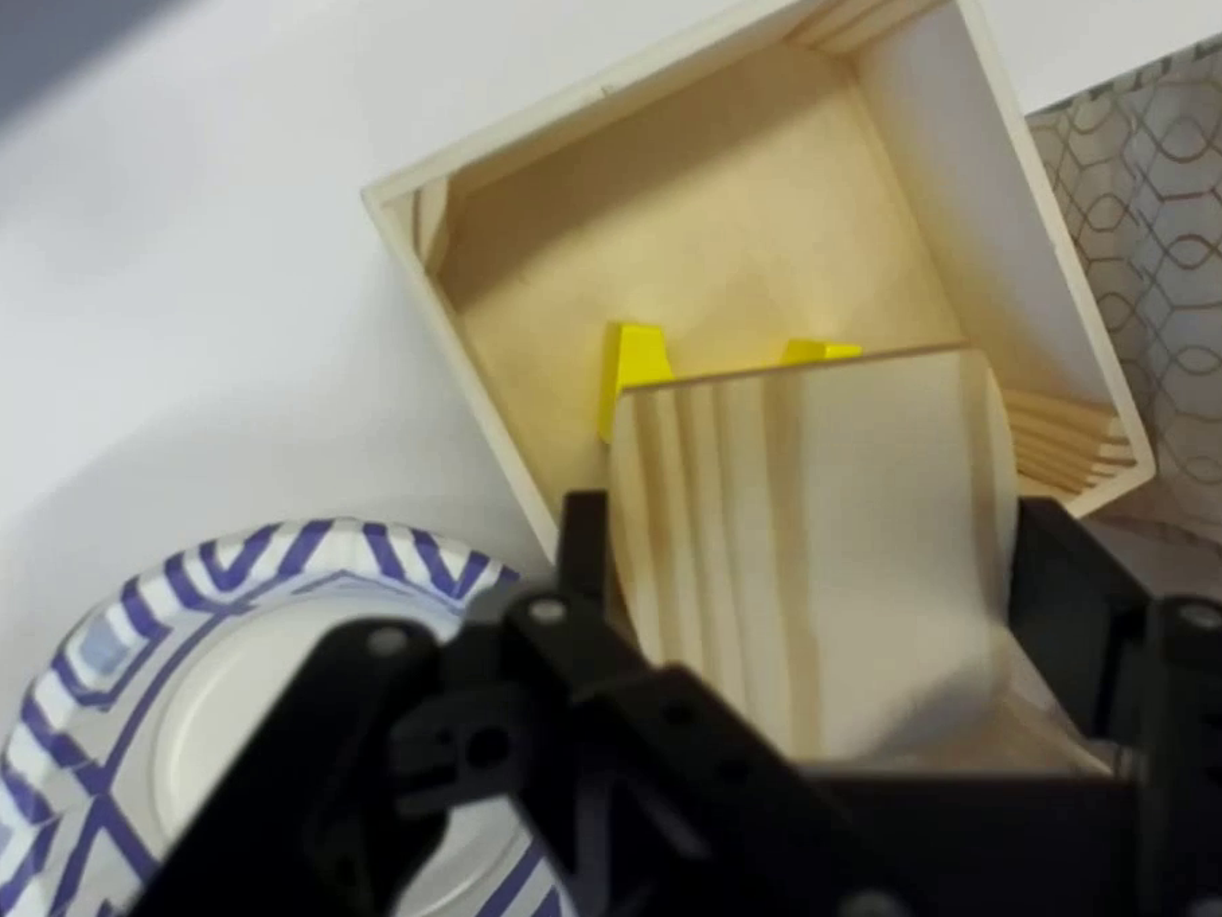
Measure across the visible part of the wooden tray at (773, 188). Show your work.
True size ≈ 13.0 cm
Opposite edges: (500, 459), (1048, 193)
Size in pixels = sqrt((1048 - 500)^2 + (459 - 193)^2) = 609 px
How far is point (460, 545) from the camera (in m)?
0.24
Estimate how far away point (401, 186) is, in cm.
18.7
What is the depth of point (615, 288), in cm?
25.5
